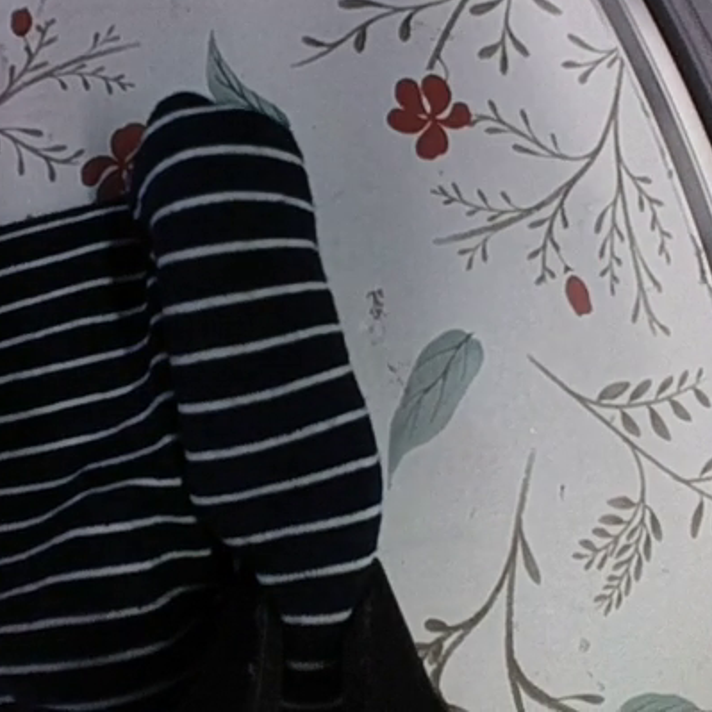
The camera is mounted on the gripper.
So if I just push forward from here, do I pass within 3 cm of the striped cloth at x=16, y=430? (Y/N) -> N
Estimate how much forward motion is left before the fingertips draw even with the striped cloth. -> 1.0 cm
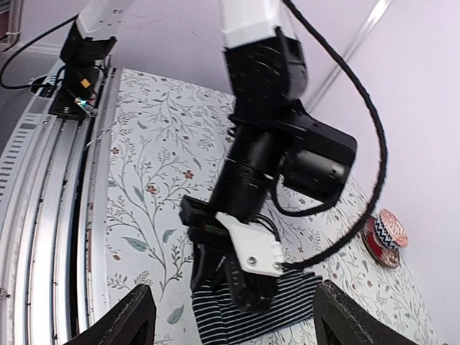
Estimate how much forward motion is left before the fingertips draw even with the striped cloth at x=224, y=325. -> 7.9 cm
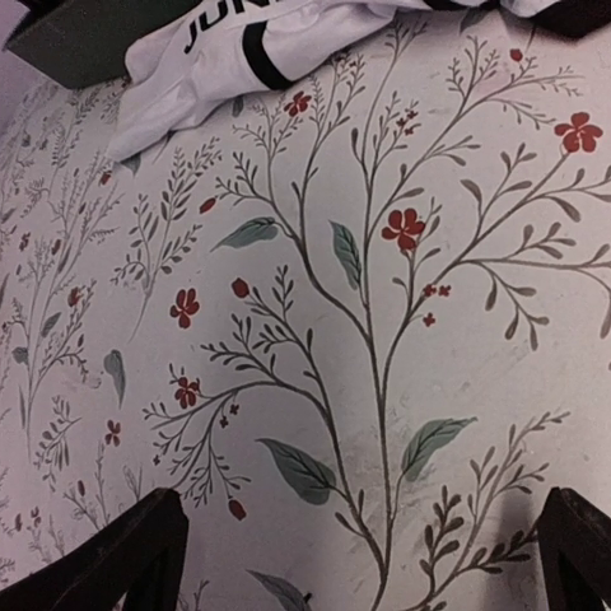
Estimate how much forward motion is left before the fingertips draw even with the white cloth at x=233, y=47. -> 14.6 cm
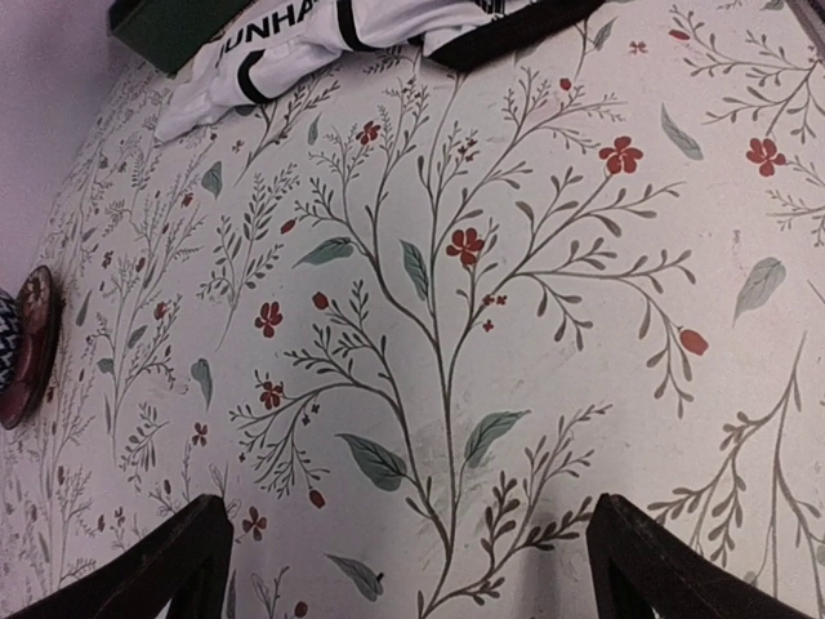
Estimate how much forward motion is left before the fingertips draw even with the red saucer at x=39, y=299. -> 22.9 cm
